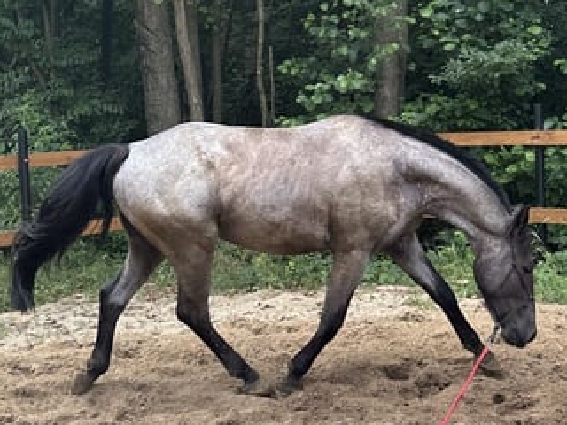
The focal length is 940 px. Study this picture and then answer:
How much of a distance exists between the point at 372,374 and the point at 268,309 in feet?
6.54

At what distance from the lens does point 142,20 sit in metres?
11.3

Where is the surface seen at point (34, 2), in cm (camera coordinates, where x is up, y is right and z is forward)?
(279, -331, 1247)

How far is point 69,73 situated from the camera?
41.5 ft

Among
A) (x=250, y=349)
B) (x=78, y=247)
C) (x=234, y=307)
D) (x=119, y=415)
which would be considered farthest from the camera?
(x=78, y=247)

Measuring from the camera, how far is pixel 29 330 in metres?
6.38

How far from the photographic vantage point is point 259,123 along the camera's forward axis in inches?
504

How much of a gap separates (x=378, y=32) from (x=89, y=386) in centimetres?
631

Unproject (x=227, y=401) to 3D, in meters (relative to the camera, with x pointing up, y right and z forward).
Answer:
(-0.91, -0.27, 4.56)

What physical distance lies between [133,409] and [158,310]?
2433mm

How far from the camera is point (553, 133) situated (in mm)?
7936

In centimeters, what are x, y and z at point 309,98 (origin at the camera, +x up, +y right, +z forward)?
(120, 27, 988)

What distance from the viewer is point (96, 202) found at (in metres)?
4.87

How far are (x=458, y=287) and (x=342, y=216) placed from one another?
2785 mm

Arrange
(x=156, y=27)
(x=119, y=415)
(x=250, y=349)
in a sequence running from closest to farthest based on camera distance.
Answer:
(x=119, y=415)
(x=250, y=349)
(x=156, y=27)

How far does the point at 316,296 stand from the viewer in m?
7.34

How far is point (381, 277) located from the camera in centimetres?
787

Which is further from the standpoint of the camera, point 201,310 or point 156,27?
point 156,27

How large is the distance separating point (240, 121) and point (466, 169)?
866 centimetres

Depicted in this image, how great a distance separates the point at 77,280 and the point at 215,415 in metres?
3.98

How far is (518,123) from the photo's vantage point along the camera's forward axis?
10.2m

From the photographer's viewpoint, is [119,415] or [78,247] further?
[78,247]
